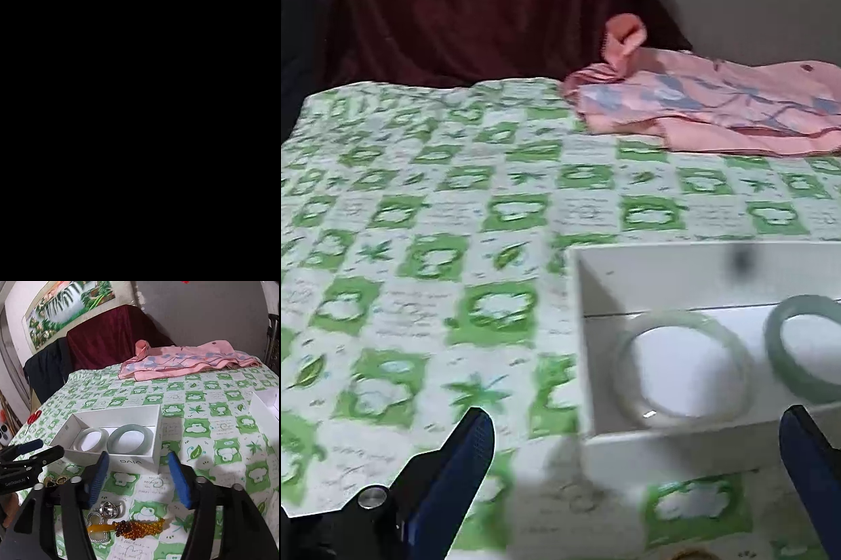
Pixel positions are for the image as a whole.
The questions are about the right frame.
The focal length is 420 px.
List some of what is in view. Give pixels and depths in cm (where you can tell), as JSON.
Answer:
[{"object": "lighter bangle", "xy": [682, 368]}, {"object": "darker bangle", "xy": [825, 348]}, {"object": "pink cloth", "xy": [743, 106], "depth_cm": 40.6}]

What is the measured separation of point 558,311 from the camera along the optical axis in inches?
8.44

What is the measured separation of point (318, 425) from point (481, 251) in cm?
14.0

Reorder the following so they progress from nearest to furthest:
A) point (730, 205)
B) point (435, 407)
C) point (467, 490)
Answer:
point (467, 490) < point (435, 407) < point (730, 205)

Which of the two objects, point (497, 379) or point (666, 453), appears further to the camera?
point (497, 379)

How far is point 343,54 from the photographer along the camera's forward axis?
1.660 ft

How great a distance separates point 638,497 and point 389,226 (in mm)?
240

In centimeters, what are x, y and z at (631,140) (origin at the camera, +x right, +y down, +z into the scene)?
(6.1, -12.9, 36.4)

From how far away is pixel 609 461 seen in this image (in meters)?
0.124

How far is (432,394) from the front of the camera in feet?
0.590

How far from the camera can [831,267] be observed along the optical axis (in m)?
0.192

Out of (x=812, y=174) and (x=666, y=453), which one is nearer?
(x=666, y=453)

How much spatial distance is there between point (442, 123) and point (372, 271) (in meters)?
0.236

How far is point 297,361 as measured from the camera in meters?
0.194

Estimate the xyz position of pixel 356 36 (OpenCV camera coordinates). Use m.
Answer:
(-0.317, -0.353, 0.486)

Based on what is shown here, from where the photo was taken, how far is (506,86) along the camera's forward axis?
484mm

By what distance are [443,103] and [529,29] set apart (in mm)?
151

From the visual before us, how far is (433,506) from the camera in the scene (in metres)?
0.075
